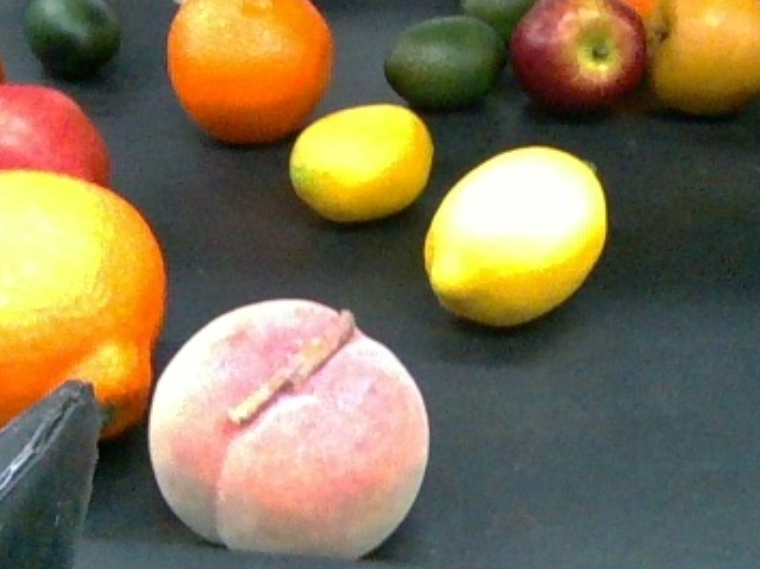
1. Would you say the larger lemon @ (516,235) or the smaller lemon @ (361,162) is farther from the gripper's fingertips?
The smaller lemon.
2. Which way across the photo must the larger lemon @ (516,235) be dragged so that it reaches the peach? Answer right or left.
Left.
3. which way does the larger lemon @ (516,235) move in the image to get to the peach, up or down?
Down.
